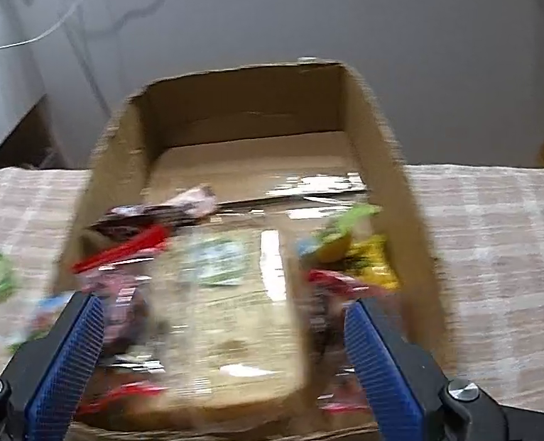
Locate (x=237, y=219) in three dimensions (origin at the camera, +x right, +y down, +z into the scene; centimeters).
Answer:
(-2.2, -0.1, 28.6)

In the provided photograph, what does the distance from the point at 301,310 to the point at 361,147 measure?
0.472ft

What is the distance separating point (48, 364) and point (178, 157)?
270 millimetres

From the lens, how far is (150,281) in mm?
185

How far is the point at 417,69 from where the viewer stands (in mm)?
636

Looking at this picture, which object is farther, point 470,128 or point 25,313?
point 470,128

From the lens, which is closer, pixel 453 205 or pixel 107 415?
pixel 107 415

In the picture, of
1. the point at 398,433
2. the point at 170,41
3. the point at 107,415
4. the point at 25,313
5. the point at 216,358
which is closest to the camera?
the point at 398,433

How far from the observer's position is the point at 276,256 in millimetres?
216

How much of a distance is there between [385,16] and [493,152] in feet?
1.08

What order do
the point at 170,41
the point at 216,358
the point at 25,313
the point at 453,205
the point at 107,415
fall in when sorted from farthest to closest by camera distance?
the point at 170,41 → the point at 453,205 → the point at 25,313 → the point at 216,358 → the point at 107,415

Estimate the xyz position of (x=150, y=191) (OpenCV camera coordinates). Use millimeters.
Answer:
(-88, -21, 309)

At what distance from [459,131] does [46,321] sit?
0.71 m

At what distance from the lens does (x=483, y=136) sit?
0.70m

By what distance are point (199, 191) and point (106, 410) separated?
17.2 centimetres

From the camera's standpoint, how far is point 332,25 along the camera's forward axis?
1.985 ft

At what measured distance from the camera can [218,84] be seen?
12.45 inches

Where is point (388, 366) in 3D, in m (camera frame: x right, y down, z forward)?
(0.026, 0.032, 0.091)

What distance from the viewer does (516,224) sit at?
0.863ft

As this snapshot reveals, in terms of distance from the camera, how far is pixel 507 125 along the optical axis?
682 mm

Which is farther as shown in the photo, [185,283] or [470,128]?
[470,128]

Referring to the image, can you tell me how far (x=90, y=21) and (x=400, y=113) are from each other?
54.2cm

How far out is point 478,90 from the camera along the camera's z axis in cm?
64.6
